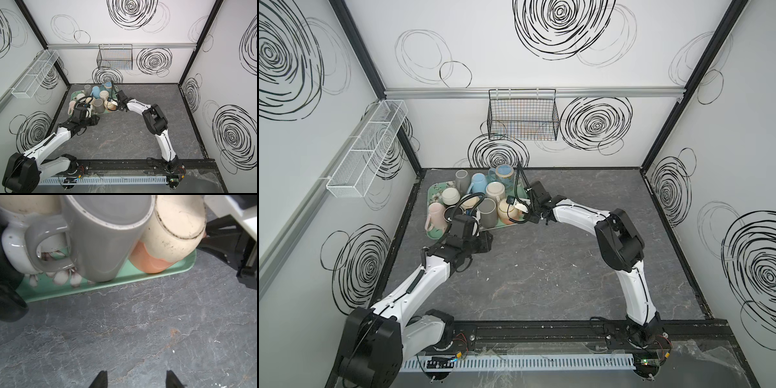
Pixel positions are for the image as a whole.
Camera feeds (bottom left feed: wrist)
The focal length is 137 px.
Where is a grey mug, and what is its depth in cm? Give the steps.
Position in the image: (103, 237)
Opposite edges: (28, 228), (144, 228)
Span in the image = 144 - 28 = 116 px
Real span ≈ 9.5 cm
Depth = focal length × real span / span in the image = 137 × 9.5 / 116 = 11.2 cm
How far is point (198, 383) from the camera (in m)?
0.230
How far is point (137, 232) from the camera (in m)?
0.116
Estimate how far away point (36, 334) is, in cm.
16.6
